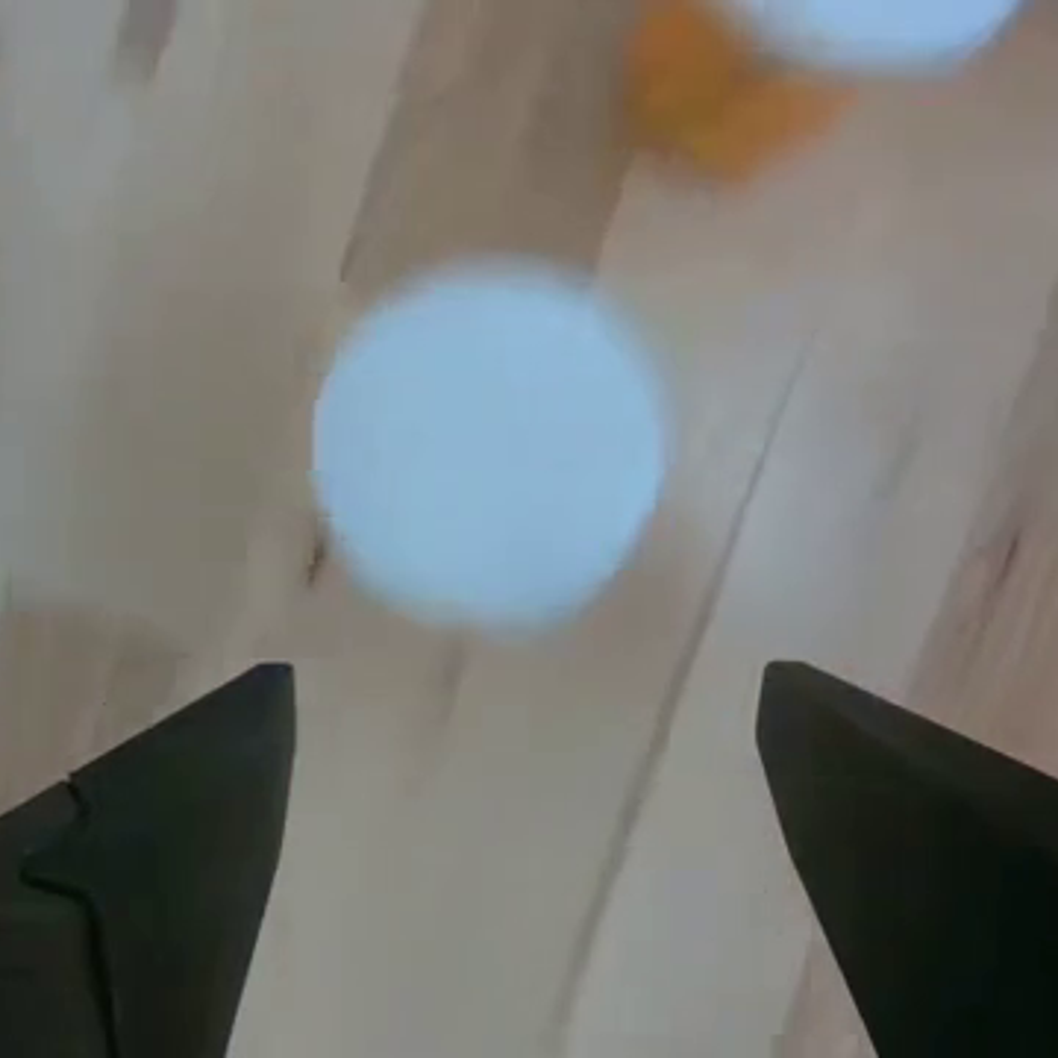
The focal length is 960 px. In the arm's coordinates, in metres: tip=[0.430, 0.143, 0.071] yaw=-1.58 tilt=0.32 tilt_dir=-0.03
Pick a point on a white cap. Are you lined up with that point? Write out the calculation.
White cap: pixel (489, 439)
Where the gripper would land: (488, 612)
Offset right in the picture ≈ -0.004 m
Offset up in the picture ≈ 0.030 m
Picture right, in the arm's axes = (cos(yaw), sin(yaw)) = (cos(-1.58), sin(-1.58)) = (-0.009, -1.000)
Picture up, in the arm's axes = (-sin(yaw), cos(yaw)) = (1.000, -0.009)
Move = offset right * picture right + offset up * picture up = -0.004 * (-0.009, -1.000) + 0.030 * (1.000, -0.009) = (0.030, 0.004) m
Target = tip + move = (0.430, 0.143) + (0.030, 0.004) = (0.460, 0.147) m
Length of the move = sqrt(0.030^2 + 0.004^2) = 0.030 m
Lined up (within 0.02 m)? 0.030 >= 0.02, so no
